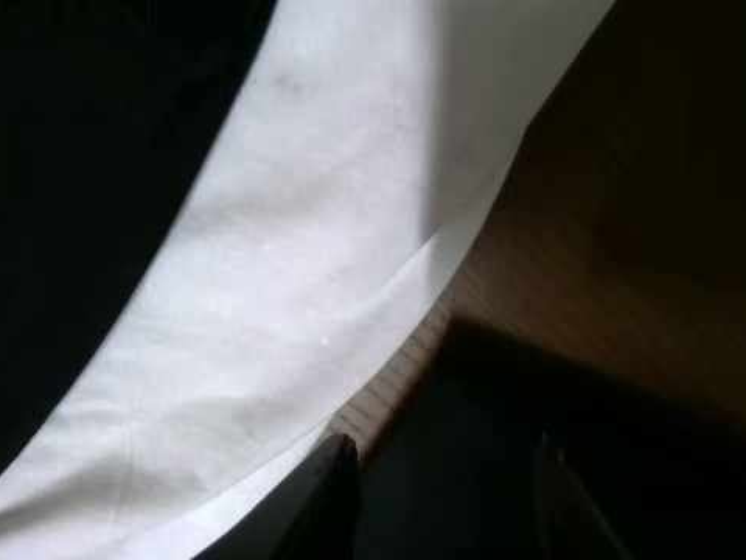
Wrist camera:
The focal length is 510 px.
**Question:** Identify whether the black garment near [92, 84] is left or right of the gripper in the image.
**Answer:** left

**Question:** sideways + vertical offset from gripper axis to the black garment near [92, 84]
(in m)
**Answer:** left by 0.070 meters, then up by 0.063 meters

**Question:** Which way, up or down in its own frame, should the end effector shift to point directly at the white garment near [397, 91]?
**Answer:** up

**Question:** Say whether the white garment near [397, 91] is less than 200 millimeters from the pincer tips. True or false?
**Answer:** true

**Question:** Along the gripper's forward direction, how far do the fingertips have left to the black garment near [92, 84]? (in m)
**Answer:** 0.036 meters

